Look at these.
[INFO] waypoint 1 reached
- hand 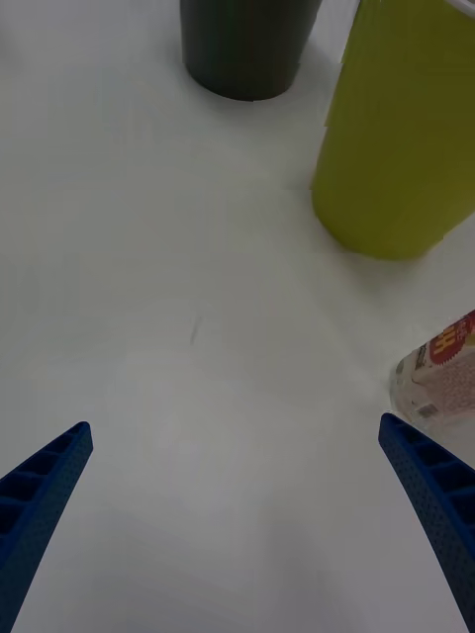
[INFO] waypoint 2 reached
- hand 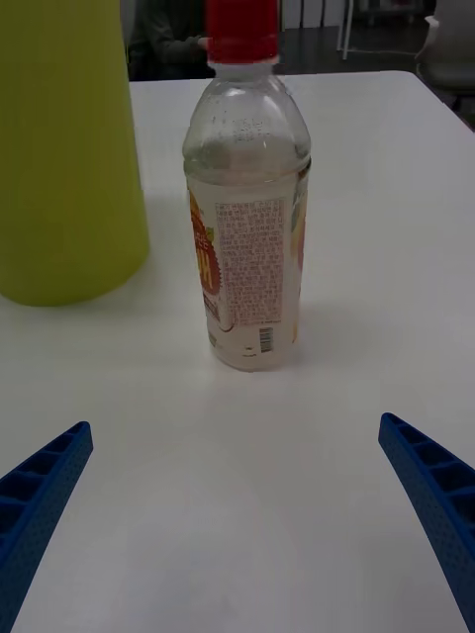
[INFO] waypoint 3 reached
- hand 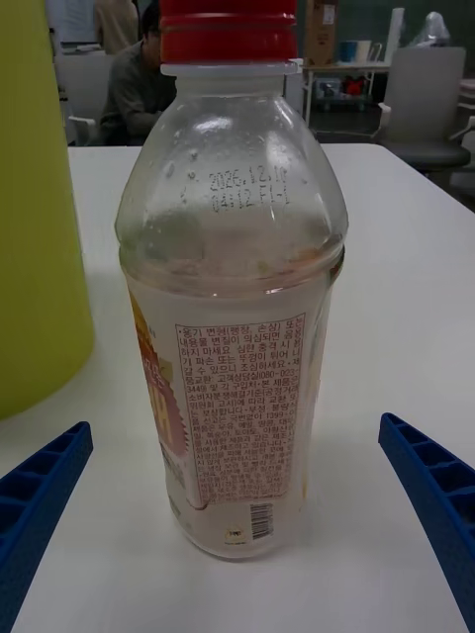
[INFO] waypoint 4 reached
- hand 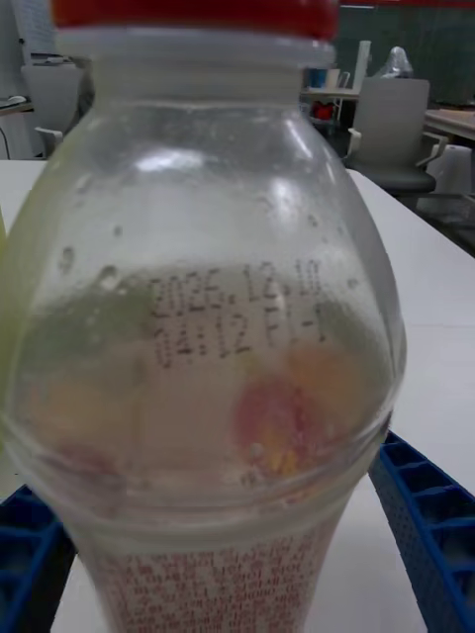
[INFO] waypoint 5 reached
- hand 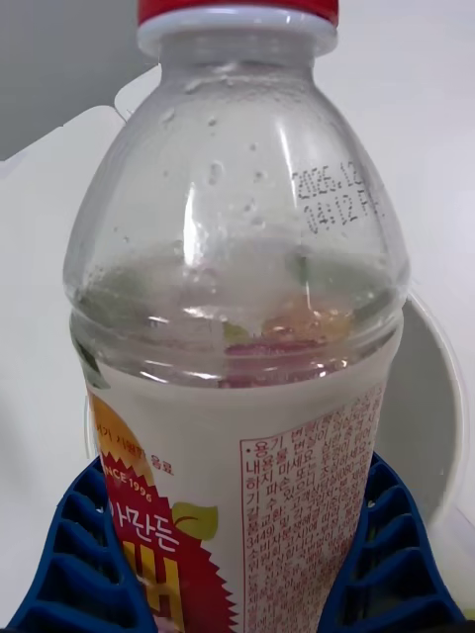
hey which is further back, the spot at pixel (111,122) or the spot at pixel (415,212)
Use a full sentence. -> Looking at the spot at pixel (111,122) and the spot at pixel (415,212), the one further back is the spot at pixel (111,122).
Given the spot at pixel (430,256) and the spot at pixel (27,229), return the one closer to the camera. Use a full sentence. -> Of the spot at pixel (430,256) and the spot at pixel (27,229), the shallower in depth is the spot at pixel (430,256).
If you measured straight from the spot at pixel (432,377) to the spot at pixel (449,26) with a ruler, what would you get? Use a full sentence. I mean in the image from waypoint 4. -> The segment joining the spot at pixel (432,377) and the spot at pixel (449,26) has a length of 458.3 centimeters.
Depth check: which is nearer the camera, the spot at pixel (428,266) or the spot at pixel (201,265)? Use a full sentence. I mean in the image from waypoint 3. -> Weighing the spot at pixel (428,266) against the spot at pixel (201,265) for camera distance, the nearer is the spot at pixel (201,265).
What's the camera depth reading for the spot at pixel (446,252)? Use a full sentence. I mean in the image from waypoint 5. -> The spot at pixel (446,252) sits 45.8 centimeters from the camera.
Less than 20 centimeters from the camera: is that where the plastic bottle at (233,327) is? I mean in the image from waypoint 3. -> Yes
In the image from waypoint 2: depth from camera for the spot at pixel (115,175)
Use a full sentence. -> In camera coordinates, the spot at pixel (115,175) has a depth of 30.5 centimeters.
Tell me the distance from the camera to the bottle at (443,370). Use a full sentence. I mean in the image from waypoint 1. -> From the lens, the bottle at (443,370) is about 27.6 centimeters away.
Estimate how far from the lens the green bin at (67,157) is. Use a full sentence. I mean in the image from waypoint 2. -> The estimated depth of the green bin at (67,157) from the camera is 26.6 centimeters.
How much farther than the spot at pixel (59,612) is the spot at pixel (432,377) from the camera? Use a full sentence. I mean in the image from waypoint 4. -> Relative to the spot at pixel (59,612), the spot at pixel (432,377) is further back by 11.7 centimeters.
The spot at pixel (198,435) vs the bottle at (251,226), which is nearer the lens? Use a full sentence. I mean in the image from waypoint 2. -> Comparing how far the spot at pixel (198,435) and the bottle at (251,226) are from the camera, the nearer is the bottle at (251,226).
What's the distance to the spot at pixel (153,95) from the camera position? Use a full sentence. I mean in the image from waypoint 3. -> Along the camera's viewing axis, the spot at pixel (153,95) is 194.5 centimeters out.
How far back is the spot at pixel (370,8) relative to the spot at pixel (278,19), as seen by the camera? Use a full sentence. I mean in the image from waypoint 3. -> The additional distance from the camera to the spot at pixel (370,8), beyond the spot at pixel (278,19), is 382.0 centimeters.
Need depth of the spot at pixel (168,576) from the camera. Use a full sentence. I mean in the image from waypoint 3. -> The spot at pixel (168,576) is at a depth of 16.8 centimeters.
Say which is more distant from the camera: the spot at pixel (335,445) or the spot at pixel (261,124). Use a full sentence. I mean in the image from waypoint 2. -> Given the spot at pixel (335,445) and the spot at pixel (261,124), the farther one from the lens is the spot at pixel (335,445).
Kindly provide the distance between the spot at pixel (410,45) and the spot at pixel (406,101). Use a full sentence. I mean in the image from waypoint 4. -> The distance of the spot at pixel (410,45) from the spot at pixel (406,101) is about 195.6 centimeters.
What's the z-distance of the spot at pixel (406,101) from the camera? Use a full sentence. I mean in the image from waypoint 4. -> The photo places the spot at pixel (406,101) at a depth of 236.5 centimeters.
